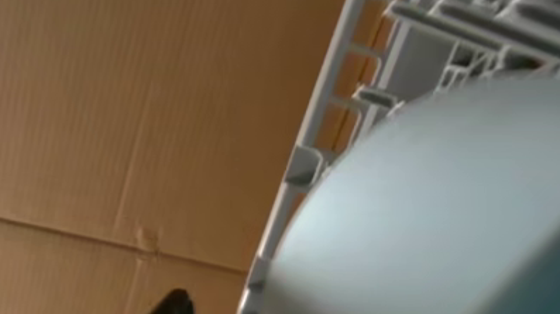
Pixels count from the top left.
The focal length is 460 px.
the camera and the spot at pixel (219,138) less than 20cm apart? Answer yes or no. No
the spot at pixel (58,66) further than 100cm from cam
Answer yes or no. No
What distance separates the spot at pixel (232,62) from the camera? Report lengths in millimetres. Somewhere near 501mm.
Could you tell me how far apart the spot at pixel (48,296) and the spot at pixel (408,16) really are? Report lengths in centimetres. I'd say 52.3cm.
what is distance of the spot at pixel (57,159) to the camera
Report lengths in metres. Approximately 0.498m.
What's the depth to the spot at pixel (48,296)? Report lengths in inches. Roughly 21.6in.
